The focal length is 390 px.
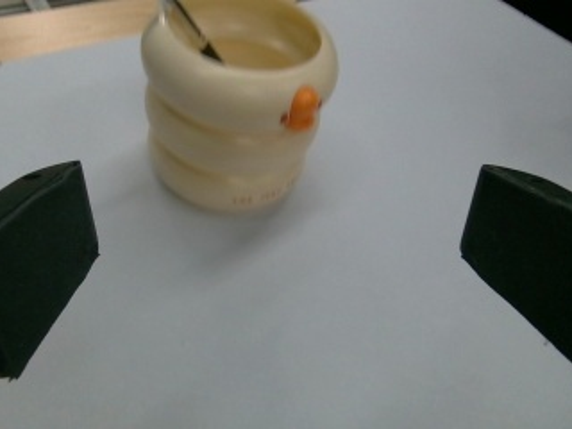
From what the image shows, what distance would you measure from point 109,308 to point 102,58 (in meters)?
0.216

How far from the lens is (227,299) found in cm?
21.1

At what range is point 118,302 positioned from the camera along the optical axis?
0.195 m

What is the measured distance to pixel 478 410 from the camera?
20.8cm

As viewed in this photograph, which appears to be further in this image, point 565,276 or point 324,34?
point 324,34

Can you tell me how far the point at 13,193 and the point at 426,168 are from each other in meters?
0.292

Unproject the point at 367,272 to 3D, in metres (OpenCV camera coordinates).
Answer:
(0.049, 0.036, 0.242)

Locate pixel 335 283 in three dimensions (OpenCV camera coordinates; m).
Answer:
(0.029, 0.041, 0.232)

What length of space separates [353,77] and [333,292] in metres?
0.222

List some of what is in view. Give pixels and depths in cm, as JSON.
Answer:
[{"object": "cup", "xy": [238, 99], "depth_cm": 17.1}, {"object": "stick", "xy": [192, 27], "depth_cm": 21.5}]

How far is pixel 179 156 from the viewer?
0.206 meters

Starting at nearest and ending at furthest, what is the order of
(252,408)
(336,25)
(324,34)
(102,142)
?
1. (252,408)
2. (324,34)
3. (102,142)
4. (336,25)

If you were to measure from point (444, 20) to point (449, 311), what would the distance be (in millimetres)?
390

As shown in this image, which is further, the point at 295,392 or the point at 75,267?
the point at 295,392

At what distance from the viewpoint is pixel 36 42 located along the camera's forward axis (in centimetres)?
32.9

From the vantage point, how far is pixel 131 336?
0.187 metres

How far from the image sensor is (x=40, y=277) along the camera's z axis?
0.221ft

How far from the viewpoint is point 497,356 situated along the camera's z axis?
0.230 meters
